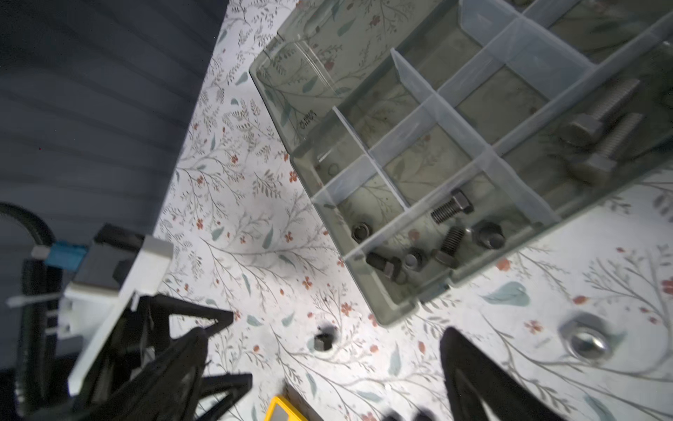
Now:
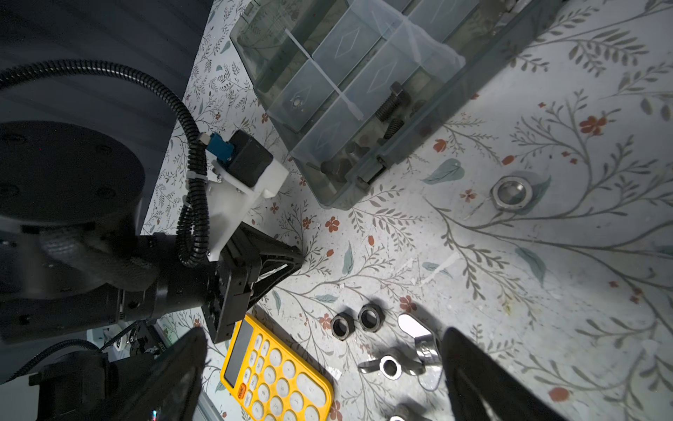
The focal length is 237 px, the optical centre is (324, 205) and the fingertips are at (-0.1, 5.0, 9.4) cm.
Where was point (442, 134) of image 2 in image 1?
[507, 255]
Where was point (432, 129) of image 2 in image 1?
[501, 255]
